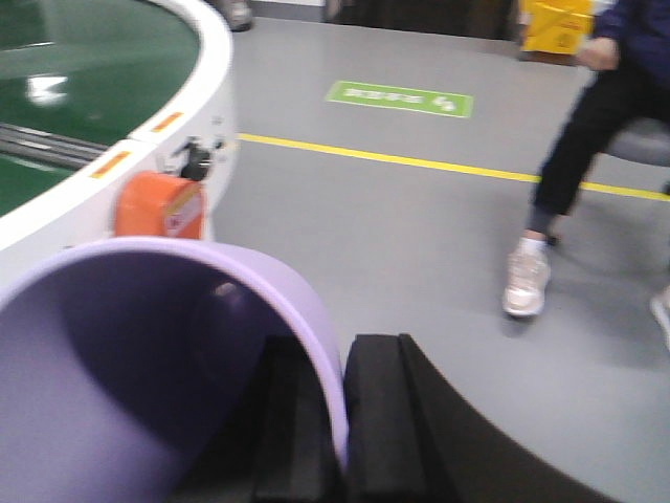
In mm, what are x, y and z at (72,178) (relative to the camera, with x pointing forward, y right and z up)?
(752, -372, 78)

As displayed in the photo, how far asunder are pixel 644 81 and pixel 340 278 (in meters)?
1.153

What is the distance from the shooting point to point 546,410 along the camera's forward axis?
141.4cm

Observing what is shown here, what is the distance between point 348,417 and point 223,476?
0.024 meters

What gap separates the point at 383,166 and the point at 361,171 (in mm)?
111

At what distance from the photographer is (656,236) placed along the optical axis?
2.004m

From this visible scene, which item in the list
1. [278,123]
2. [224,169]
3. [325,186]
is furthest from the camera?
[278,123]

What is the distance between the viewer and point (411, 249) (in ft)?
6.236

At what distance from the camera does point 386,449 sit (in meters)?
0.081

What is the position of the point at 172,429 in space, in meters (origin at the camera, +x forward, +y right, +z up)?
(0.157, -0.048, -0.059)

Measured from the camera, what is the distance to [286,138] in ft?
8.367

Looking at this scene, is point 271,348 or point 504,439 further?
point 271,348

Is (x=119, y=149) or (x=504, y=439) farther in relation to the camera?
(x=119, y=149)

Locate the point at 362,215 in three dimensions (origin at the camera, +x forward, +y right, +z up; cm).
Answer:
(206.2, 12.5, 7.1)

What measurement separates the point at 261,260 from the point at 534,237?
67.86 inches

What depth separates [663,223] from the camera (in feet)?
6.763

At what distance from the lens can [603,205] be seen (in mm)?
2148

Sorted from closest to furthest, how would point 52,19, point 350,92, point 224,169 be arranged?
point 224,169
point 52,19
point 350,92

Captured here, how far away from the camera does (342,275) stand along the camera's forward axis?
1792mm

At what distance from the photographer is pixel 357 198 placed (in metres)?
2.150

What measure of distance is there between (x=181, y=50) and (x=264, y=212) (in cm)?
92.9

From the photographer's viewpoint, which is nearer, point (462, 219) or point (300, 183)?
point (462, 219)

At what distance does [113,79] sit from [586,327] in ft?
4.950
